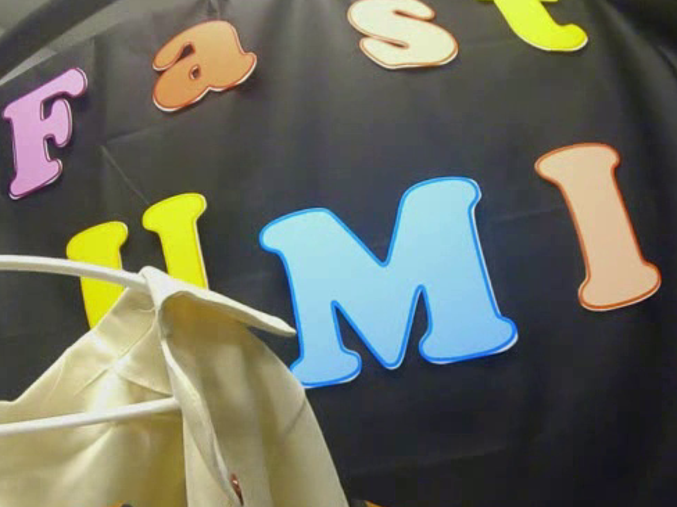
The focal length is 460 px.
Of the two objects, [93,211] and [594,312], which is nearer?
[594,312]

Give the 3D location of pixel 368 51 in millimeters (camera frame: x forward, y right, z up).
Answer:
(751, 74, 425)

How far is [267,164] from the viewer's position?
72.6 cm

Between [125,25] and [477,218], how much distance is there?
0.915 meters

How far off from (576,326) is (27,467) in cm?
70.2

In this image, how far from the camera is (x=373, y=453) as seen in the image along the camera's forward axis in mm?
618

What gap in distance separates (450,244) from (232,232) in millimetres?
344

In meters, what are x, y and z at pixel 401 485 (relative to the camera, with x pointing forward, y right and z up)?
(0.605, 0.117, -0.401)

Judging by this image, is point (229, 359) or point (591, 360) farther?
point (591, 360)

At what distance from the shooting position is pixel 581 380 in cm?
60.3

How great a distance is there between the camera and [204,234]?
2.349 feet

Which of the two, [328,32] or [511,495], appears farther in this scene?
[328,32]

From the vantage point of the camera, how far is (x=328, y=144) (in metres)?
0.718

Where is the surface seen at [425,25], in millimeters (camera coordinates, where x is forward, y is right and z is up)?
(758, 193, 508)

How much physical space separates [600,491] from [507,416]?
27.6 centimetres

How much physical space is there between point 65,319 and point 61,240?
7.20 inches

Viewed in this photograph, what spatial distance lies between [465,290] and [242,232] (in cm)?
36.3

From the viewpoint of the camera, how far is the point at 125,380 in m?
0.188

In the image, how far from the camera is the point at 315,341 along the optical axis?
658 millimetres

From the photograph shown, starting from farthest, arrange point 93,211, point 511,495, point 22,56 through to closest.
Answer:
1. point 93,211
2. point 511,495
3. point 22,56

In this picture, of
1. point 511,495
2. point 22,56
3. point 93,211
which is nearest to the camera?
point 22,56

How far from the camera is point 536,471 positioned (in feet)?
1.942

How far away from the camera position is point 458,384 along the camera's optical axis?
62.4cm
